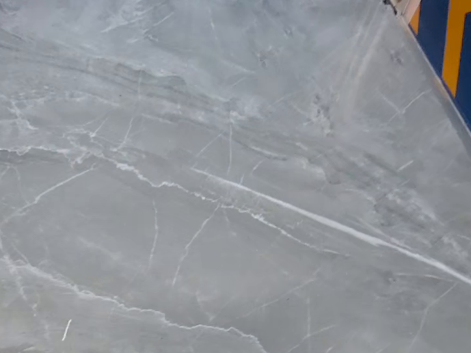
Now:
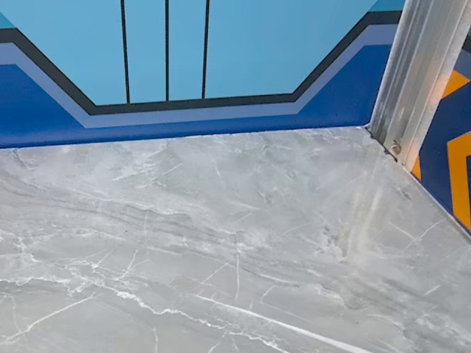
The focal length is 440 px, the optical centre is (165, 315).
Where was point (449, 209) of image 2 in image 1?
[439, 72]
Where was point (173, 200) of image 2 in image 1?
[166, 59]
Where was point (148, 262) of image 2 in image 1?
[143, 132]
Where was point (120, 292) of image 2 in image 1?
[119, 164]
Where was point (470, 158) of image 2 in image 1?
[469, 16]
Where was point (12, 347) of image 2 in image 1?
[23, 218]
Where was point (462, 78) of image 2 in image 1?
out of view
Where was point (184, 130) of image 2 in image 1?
out of view
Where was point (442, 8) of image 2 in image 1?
out of view
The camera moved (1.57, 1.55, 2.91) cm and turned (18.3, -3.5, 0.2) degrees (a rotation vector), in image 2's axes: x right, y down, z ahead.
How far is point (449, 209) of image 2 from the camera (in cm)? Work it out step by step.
Same point in image 1: (439, 72)
Lens distortion: small, but non-square pixels can throw off triangulation
Depth by eye ≈ 40.7 cm
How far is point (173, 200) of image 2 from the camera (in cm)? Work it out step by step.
Same point in image 1: (166, 59)
Lens distortion: small, but non-square pixels can throw off triangulation
Depth by eye ≈ 33.4 cm
